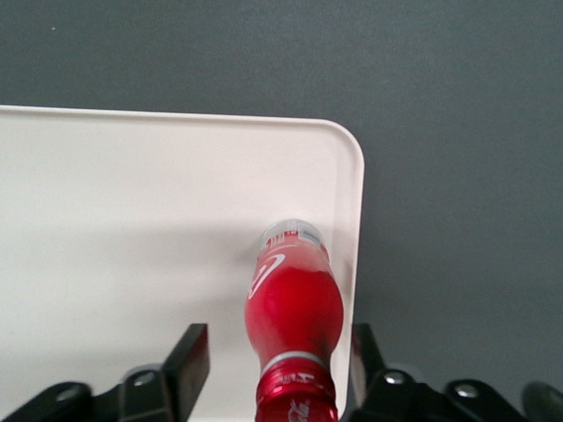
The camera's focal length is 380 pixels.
### Is the spot at pixel column 410, row 211 at a shallower depth than the bottle at column 291, row 343?
Nope.

### What depth would a depth sensor at the camera report for the spot at pixel column 219, row 264 (centimetres)?
Around 30.4 cm.

### Can you tell if the spot at pixel column 299, row 179 is more than 10 cm away from the camera?
Yep.

### Could you estimate how far the spot at pixel column 145, row 88 is from the camera (centimetres)?
Around 27.8 cm.

